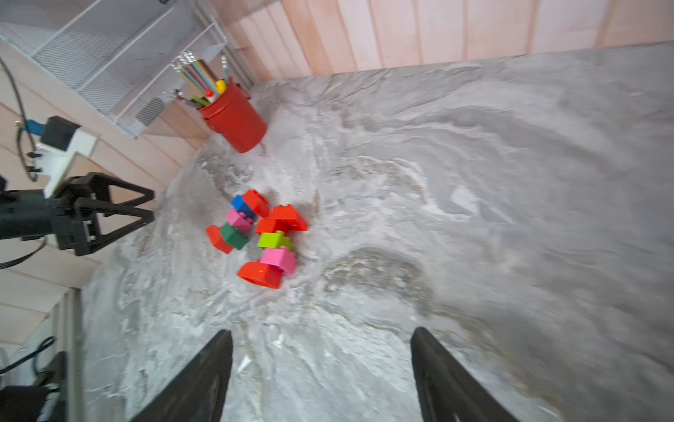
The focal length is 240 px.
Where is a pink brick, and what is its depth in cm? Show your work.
Location: (282, 258)
Edge pixels: (264, 250), (295, 265)
Apparent span = √((295 - 264)² + (265 - 250)²) = 34 px
Physical span ≈ 4.4 cm
Distance = focal length · physical span / apparent span = 240 · 4.4 / 34 = 31.1 cm
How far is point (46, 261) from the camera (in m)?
0.549
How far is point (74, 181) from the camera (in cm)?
29.9
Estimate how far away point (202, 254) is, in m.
0.432
